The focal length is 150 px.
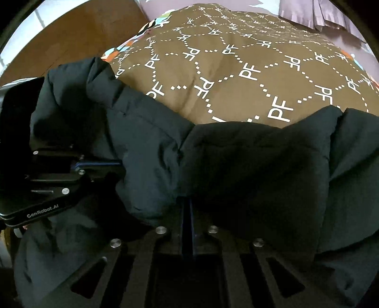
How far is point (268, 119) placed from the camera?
0.13 m

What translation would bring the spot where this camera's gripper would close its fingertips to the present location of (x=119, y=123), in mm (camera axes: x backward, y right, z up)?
(-6, -71, 79)

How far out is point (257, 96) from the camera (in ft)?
0.47

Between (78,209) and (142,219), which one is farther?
(142,219)

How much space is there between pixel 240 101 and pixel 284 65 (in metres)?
0.10

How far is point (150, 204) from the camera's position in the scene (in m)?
0.12

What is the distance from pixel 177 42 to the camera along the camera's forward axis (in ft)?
0.66

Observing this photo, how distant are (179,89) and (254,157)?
13.8cm

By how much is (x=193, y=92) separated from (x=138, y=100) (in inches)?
3.20

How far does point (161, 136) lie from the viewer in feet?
0.40

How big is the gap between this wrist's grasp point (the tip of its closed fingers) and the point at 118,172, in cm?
7.5

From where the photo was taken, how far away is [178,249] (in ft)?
0.22

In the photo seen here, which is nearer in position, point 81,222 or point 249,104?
point 81,222

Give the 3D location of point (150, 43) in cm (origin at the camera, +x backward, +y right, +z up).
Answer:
(-21.9, -7.5, 25.5)

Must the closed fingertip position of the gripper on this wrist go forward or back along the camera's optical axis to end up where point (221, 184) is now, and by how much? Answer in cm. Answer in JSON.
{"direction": "back", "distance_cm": 2.6}

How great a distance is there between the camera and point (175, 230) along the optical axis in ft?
0.26

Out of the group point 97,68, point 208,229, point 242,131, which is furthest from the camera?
point 97,68

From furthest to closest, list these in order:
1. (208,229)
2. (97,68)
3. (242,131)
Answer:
(97,68), (242,131), (208,229)

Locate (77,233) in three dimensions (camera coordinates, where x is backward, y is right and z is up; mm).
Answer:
(-77, -81, -51)

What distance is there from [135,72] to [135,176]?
6.91 inches

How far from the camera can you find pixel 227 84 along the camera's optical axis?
0.16 meters

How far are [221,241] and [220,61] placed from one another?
0.740 ft

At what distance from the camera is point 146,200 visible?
0.12 metres

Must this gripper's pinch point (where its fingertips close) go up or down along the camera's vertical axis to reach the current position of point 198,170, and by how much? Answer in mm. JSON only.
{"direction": "up", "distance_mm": 32}

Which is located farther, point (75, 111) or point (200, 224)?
point (75, 111)

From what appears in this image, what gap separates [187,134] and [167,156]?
2.6 centimetres

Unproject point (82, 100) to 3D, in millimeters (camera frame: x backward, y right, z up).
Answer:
(-137, -133, 82)
